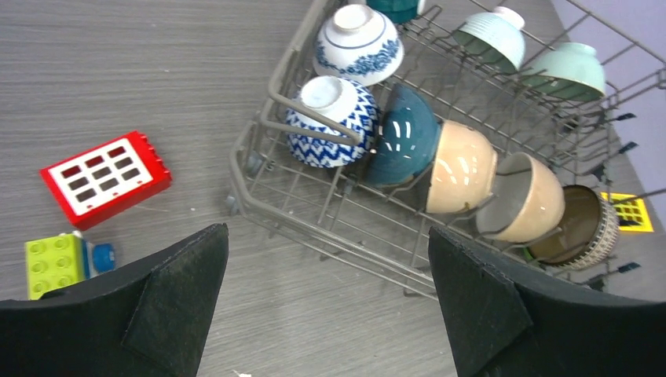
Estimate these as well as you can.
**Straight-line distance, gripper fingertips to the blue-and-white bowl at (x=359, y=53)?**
~12.0in.

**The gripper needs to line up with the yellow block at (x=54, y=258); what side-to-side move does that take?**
Left 8.9in.

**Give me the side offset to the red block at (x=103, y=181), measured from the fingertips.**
Left 9.0in.

